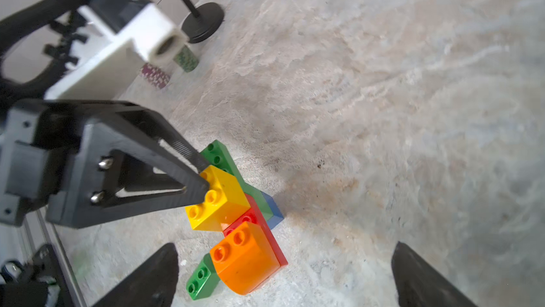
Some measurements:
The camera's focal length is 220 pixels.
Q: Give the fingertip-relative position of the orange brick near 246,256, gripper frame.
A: 2.4 centimeters to the left, 4.8 centimeters down, 3.2 centimeters forward.
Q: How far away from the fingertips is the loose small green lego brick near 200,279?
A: 20.8 centimeters.
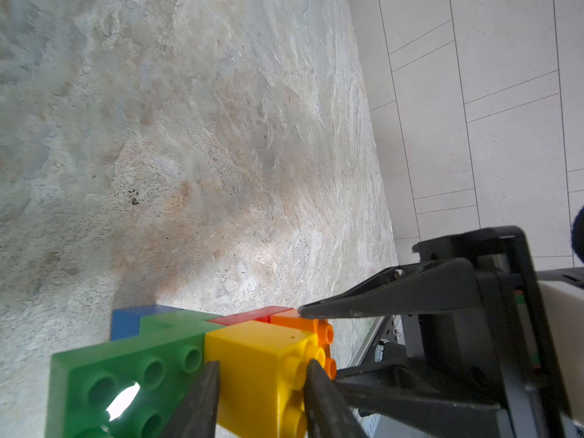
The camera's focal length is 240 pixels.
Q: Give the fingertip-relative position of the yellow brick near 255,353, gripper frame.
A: 0.2 centimeters to the left, 1.9 centimeters up, 0.8 centimeters back.
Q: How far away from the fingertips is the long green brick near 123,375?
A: 4.8 centimeters.
